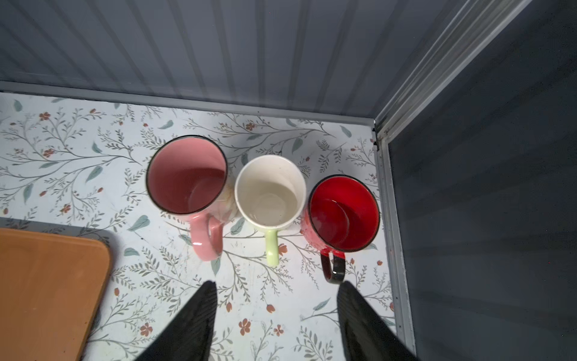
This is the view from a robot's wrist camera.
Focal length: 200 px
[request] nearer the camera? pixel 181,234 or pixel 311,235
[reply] Going with pixel 311,235.
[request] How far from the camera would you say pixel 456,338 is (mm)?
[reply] That's 243 millimetres.
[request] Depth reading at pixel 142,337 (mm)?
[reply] That's 259 millimetres.
